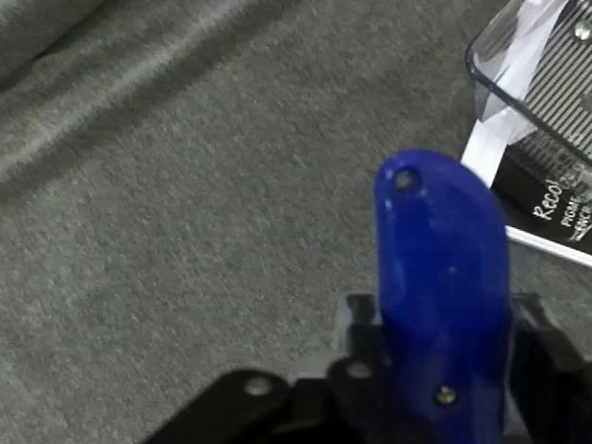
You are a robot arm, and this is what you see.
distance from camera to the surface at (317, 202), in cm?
37.5 centimetres
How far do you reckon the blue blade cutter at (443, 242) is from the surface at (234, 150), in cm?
25.4 centimetres
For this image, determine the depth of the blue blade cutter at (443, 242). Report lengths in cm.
14.6 centimetres
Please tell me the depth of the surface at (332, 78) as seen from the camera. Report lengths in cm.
38.4 centimetres
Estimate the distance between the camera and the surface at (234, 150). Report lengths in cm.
38.7 centimetres
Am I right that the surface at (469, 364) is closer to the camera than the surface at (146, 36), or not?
Yep
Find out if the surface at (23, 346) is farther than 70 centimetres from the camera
Nope
